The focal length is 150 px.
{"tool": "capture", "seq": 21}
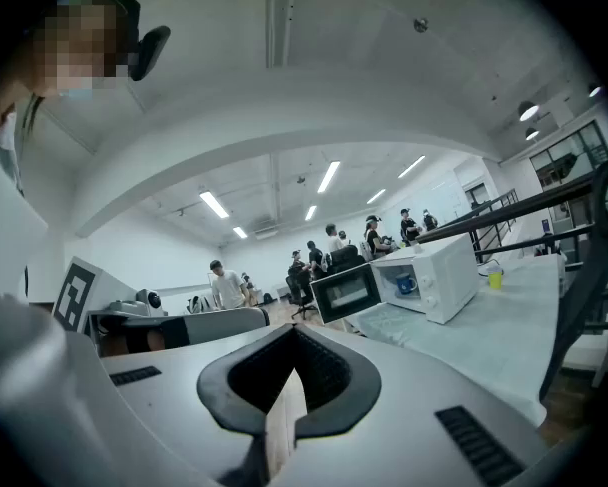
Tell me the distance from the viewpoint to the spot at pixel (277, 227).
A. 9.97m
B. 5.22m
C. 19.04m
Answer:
B
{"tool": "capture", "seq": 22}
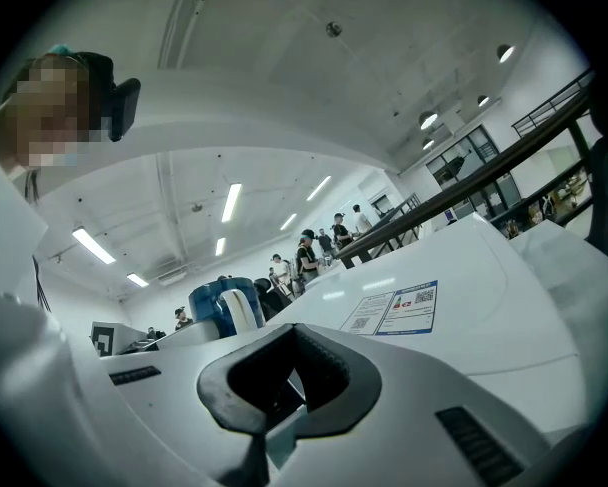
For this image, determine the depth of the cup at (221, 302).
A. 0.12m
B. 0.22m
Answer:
A
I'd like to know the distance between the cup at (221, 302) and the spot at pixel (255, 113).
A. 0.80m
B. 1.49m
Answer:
B
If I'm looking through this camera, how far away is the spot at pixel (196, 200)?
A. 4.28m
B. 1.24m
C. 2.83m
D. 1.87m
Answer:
C
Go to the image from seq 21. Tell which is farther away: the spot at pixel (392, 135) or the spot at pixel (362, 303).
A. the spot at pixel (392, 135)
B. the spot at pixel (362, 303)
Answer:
A
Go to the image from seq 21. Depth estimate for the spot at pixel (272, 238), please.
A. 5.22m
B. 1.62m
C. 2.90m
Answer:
A
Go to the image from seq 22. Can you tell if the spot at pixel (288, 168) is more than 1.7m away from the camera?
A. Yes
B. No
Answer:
A
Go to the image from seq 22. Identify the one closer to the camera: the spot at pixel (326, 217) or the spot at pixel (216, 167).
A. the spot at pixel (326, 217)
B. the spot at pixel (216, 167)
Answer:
B
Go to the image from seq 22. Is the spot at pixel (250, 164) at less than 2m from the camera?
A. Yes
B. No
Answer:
B
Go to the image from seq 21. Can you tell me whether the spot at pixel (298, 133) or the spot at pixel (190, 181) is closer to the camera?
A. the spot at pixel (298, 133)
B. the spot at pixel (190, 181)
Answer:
A
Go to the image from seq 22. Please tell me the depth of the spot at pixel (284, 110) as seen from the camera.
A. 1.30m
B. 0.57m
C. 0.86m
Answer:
A
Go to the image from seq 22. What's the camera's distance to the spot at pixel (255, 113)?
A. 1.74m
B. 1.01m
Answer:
B
